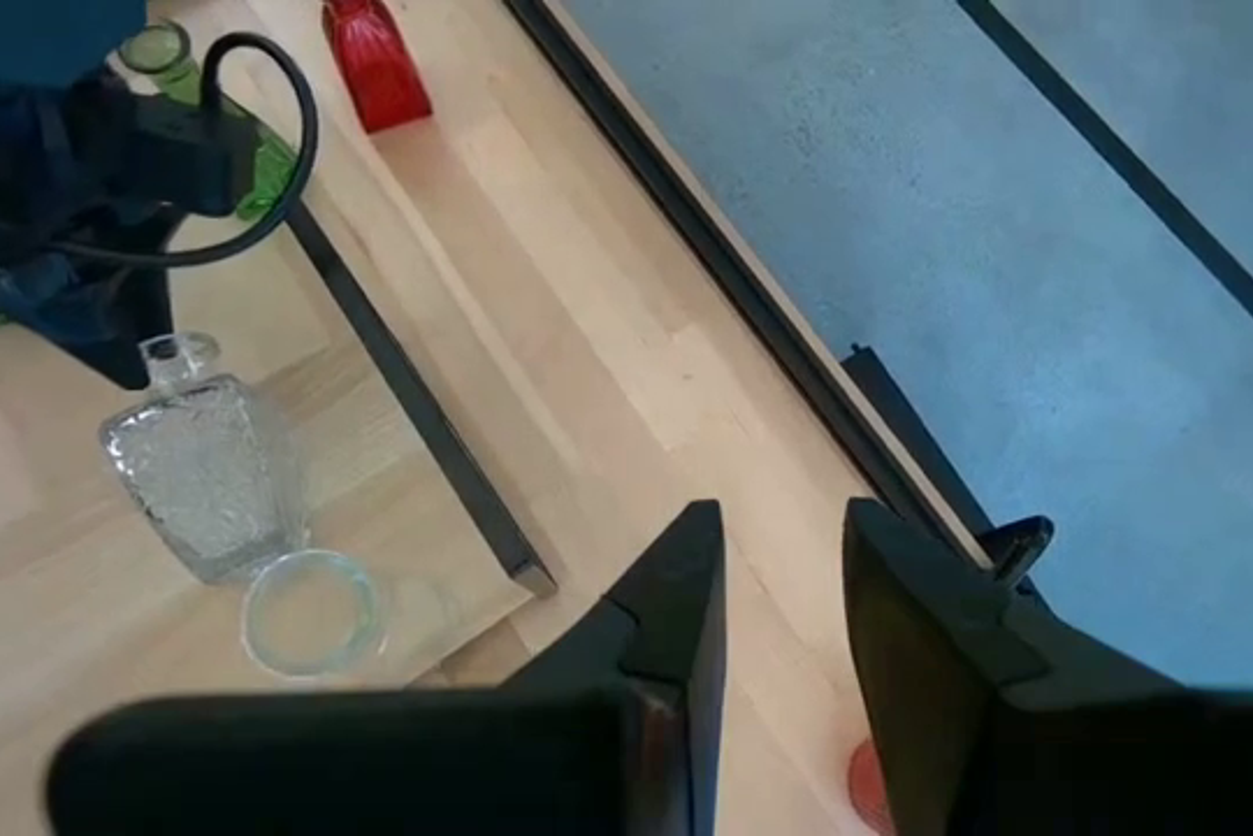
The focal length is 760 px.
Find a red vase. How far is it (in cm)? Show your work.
Pixel: (379, 70)
Opposite edges: (342, 71), (405, 46)
Size in the image = sqrt((405 - 342)^2 + (71 - 46)^2) = 68 px
Physical size: about 4.5 cm
Distance from the camera = focal length * physical size / size in the image = 760 * 4.5 / 68 = 50.3 cm
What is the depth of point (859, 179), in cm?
159.4
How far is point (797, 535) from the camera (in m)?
0.497
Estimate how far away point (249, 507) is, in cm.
31.1
